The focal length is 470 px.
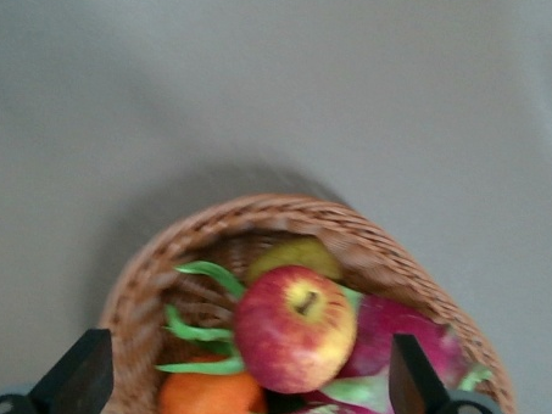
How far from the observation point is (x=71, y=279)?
362mm

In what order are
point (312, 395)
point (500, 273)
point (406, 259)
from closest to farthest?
point (312, 395) < point (406, 259) < point (500, 273)

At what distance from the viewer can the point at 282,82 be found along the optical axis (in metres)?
0.359

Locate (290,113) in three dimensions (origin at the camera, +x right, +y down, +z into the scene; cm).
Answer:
(1.1, -7.3, 36.4)

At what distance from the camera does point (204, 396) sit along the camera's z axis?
30.7 centimetres

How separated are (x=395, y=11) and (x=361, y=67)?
5.2 cm

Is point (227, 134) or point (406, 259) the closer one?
point (406, 259)

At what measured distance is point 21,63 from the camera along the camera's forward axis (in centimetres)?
33.6

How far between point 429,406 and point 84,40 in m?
0.331

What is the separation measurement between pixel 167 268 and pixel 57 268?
0.096m

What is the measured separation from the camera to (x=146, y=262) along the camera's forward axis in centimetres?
31.2

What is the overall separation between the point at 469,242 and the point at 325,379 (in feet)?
0.653

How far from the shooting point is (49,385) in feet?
0.395

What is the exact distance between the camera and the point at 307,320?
262 mm

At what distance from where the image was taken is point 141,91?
1.144ft

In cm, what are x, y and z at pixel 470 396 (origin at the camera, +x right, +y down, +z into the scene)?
(4.8, 4.6, 11.7)

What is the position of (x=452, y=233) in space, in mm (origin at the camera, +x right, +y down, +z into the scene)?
(147, 22, 393)

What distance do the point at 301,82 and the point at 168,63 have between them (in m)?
0.101

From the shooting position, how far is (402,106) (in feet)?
1.222

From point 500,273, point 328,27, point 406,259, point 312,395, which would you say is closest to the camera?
point 312,395

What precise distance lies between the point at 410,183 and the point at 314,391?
7.09 inches

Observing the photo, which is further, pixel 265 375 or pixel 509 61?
pixel 509 61

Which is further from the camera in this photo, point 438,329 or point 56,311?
point 56,311
